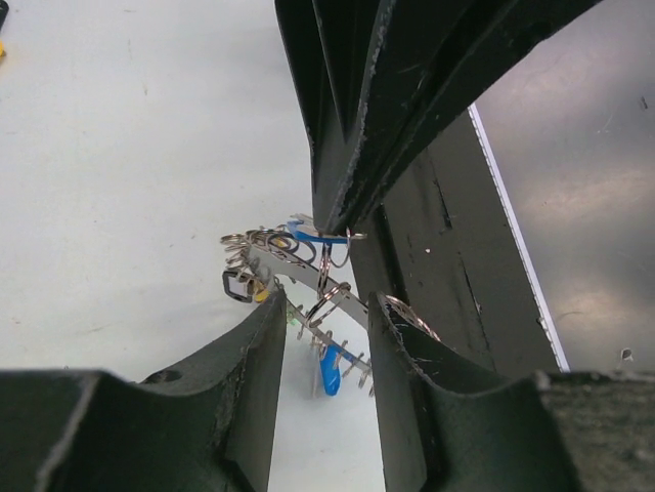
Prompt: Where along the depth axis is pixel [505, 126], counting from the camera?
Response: 41.9 cm

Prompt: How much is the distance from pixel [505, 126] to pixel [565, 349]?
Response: 22.9 cm

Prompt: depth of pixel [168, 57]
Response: 41.3 cm

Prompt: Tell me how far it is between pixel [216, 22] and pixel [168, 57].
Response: 6.8 cm

